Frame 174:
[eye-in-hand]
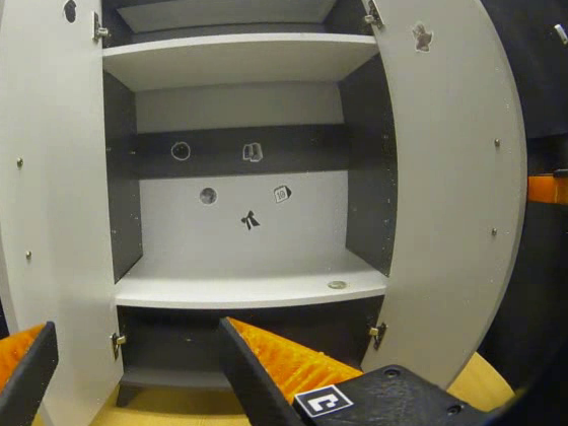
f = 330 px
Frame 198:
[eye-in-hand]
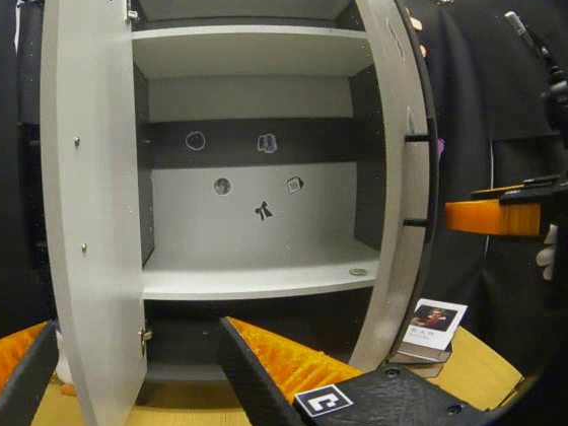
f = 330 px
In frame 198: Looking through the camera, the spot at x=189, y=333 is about 68.9 centimeters away.
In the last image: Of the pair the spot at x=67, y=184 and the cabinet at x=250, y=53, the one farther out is the cabinet at x=250, y=53.
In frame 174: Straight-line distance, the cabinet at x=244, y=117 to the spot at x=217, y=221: 27.8 centimeters.
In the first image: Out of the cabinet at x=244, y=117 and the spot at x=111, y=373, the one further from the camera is the cabinet at x=244, y=117.
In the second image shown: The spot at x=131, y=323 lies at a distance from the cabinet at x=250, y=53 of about 54.3 centimeters.
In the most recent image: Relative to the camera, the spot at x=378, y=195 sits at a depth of 71.2 centimeters.
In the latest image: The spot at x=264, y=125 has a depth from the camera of 72.8 centimeters.
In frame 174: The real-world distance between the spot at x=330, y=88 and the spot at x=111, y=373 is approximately 80.8 centimeters.
